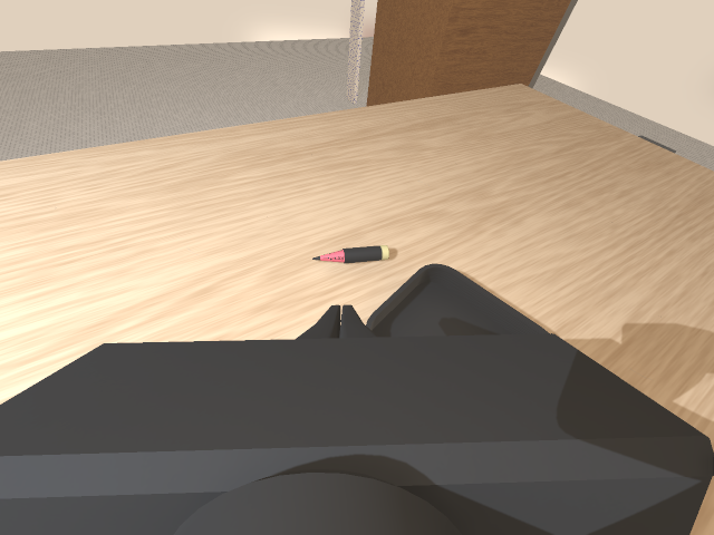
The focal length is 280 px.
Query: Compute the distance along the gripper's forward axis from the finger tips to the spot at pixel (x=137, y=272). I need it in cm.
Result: Roughly 15.2 cm
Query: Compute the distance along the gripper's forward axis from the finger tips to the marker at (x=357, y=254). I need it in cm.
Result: Roughly 17.4 cm
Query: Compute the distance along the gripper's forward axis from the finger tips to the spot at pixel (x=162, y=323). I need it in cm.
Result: Roughly 10.5 cm
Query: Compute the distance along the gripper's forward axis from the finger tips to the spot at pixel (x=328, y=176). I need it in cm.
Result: Roughly 32.8 cm
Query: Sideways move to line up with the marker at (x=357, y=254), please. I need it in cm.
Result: Right 1.3 cm
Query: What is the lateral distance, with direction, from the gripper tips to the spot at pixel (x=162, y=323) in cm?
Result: Left 18.1 cm
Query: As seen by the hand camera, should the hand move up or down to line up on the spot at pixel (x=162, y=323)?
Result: Down
